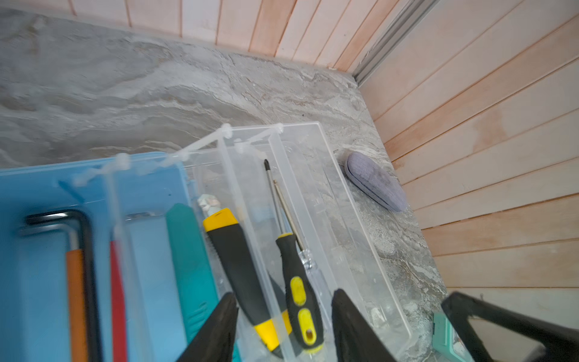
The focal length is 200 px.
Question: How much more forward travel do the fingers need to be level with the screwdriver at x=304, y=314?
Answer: roughly 0.036 m

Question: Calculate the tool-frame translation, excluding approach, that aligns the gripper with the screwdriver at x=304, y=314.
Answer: 0.017 m right; 0.063 m down

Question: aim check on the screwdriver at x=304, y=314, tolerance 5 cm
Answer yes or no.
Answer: no

